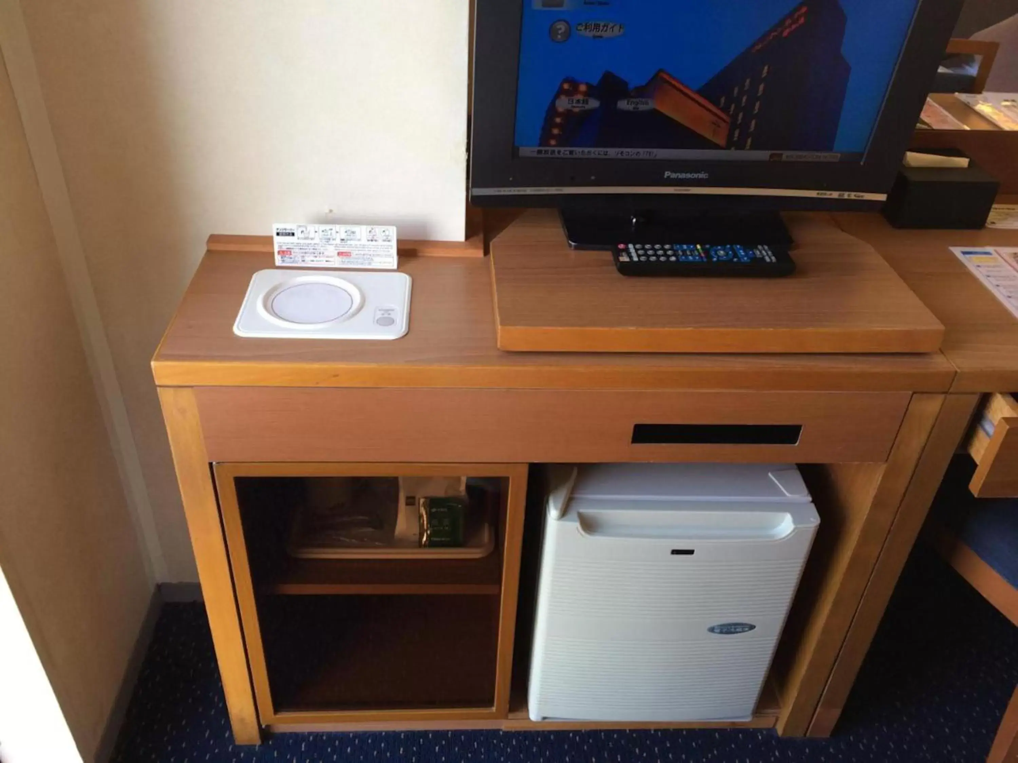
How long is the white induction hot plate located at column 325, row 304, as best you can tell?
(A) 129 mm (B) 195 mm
(B)
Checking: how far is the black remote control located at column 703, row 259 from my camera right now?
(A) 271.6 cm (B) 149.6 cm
(B)
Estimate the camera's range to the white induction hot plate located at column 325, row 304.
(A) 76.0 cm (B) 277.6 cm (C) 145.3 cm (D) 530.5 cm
(C)
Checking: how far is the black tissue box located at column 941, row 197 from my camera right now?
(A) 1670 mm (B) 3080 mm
(A)
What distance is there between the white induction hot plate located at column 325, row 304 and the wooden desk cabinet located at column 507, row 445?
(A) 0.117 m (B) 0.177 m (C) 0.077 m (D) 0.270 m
(D)
